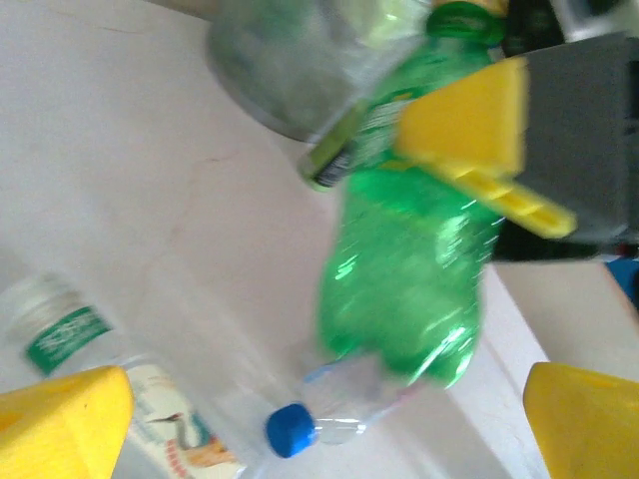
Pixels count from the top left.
Input: Suppose both were swapped for identical balls at the same spots. Which ball would appear larger, the green bottle at (400, 294) or the green label at (61, 339)? Return JSON.
Output: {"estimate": "the green bottle"}
Input: To stretch a string straight from the camera to one object, which needs the shorter string, the green label at (61, 339) or the small bottle at (351, 391)? Return JSON.
Output: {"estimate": "the green label"}
Input: To centre the green label at (61, 339) in the photo, should the green label at (61, 339) be slid left or right, as seen from the camera? Return JSON.
Output: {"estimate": "right"}
Input: Mirror this picture across its horizontal midline: is the green label at (61, 339) now left or right of centre? Return JSON.
Output: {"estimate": "left"}
Input: Which of the small bottle at (351, 391) or the green bottle at (400, 294) would a ball rolled straight from the camera at constant speed hit first, if aimed at each in turn? Return JSON.
Output: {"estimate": "the green bottle"}
